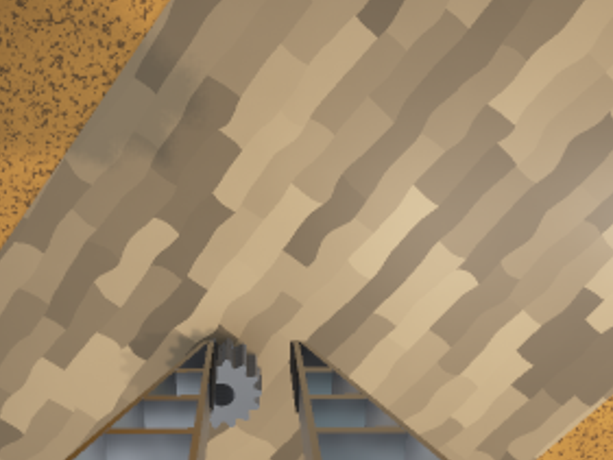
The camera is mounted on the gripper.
Say whether the spot at pixel (46, 319) is located less than 170 millimetres from the camera that shot this. Reply YES or NO.
=> NO
Depth-wise, which is further back, the spot at pixel (267, 343) or the spot at pixel (485, 40)?
=> spot at pixel (267, 343)
Let me know the depth of the gear located at (238, 380). (in mm) Leave out the unit.
=> 225
Tell me how far into the scene the spot at pixel (467, 434) sits, measured from the camera. (in mm) Leave out the unit.
=> 278
If I'm looking through this camera, how far away is the spot at pixel (282, 168)? (in mm) Leave out the unit.
=> 207
